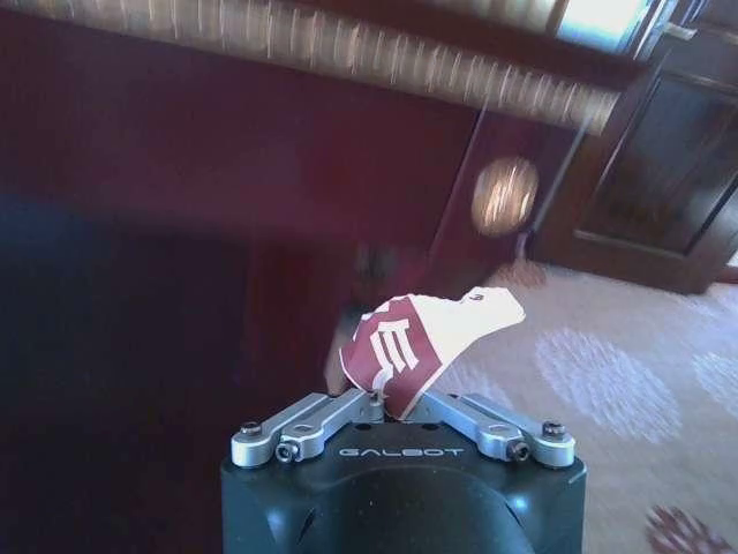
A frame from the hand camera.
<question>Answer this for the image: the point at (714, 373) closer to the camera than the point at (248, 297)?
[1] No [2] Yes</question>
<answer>1</answer>
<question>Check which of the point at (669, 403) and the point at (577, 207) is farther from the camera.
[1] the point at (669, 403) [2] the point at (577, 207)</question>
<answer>2</answer>
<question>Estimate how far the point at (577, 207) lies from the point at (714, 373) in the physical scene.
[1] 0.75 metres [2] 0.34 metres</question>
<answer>1</answer>
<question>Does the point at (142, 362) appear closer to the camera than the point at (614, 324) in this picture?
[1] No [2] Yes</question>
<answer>2</answer>
